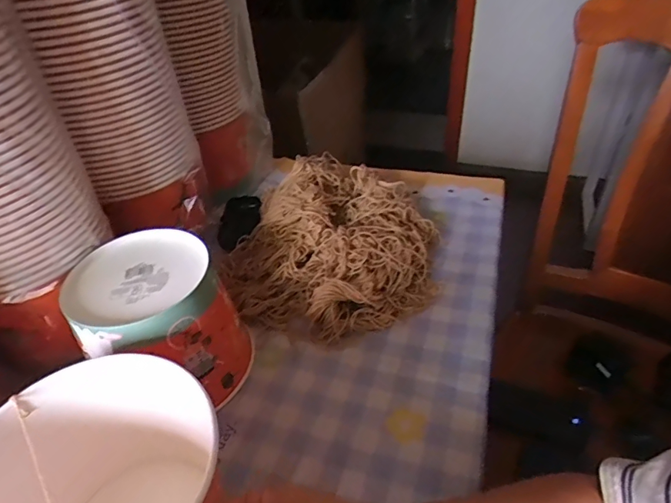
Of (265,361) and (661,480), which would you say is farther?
(265,361)

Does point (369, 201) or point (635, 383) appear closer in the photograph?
point (369, 201)

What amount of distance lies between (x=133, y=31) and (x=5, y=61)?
5.15 inches

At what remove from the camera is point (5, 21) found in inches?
13.82

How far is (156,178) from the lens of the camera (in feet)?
1.719

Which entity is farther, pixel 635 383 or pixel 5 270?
pixel 635 383

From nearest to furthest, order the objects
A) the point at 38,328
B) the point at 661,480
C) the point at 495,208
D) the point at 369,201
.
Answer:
the point at 661,480 < the point at 38,328 < the point at 369,201 < the point at 495,208

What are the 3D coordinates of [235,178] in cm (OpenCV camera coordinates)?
(-16.2, -11.7, 73.7)

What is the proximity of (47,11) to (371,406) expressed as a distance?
46.4 centimetres

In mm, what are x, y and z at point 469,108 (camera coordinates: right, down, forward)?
(446, -479, 1523)

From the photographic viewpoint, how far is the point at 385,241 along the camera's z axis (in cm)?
54.1

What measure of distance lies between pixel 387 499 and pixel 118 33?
491 millimetres

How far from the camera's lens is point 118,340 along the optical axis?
37.2 centimetres

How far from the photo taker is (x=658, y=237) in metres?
0.908

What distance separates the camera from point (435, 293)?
0.556 meters

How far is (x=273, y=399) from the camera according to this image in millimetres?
464

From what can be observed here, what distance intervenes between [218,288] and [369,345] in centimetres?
17.5

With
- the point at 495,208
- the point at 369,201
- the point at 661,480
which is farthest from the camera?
the point at 495,208

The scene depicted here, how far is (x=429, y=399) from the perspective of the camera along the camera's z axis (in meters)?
0.448

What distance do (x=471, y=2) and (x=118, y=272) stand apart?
59.81 inches

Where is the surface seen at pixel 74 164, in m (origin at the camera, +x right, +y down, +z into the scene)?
(-0.249, -0.082, 0.435)

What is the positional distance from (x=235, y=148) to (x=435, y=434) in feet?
1.683

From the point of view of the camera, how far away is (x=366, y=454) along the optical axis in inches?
16.23
